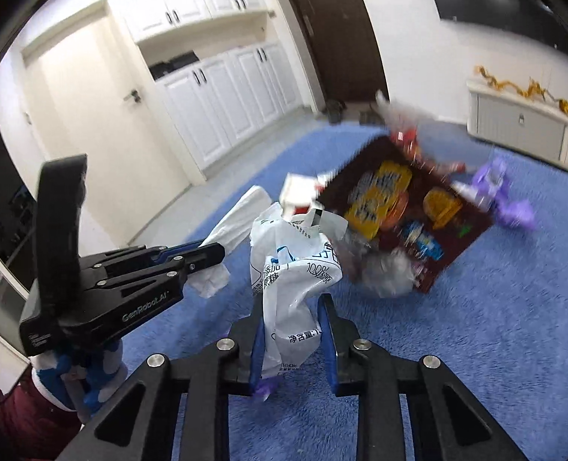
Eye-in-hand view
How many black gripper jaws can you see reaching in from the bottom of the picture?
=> Two jaws
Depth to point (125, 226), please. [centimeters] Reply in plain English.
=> About 151.9 centimeters.
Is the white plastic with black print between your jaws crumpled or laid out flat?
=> Crumpled
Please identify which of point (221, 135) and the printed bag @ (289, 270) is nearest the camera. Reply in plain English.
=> The printed bag @ (289, 270), I think.
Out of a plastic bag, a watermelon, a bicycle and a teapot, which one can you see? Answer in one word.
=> Bag
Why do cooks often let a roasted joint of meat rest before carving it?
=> Resting helps the meat keep its juices when it is sliced.
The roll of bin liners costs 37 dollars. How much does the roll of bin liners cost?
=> The roll of bin liners costs 37 dollars.
